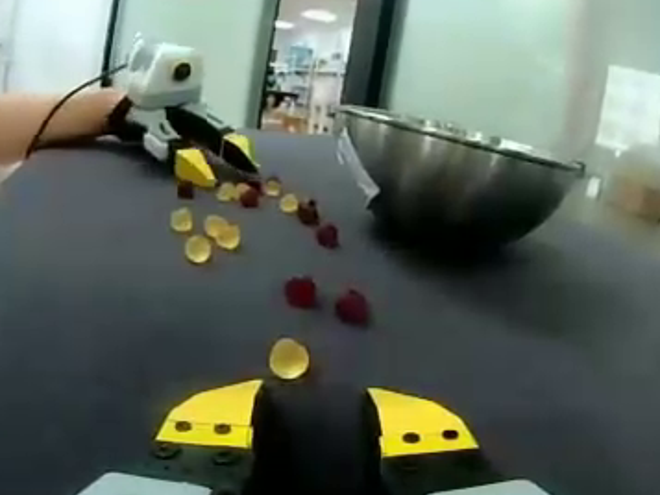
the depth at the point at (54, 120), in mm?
approximately 364 mm

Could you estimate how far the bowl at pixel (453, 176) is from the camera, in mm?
approximately 224 mm

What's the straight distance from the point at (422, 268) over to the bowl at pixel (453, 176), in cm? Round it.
approximately 7 cm

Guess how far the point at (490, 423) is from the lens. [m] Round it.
approximately 0.13 m

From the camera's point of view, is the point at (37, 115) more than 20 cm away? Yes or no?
yes

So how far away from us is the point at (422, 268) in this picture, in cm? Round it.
approximately 25 cm

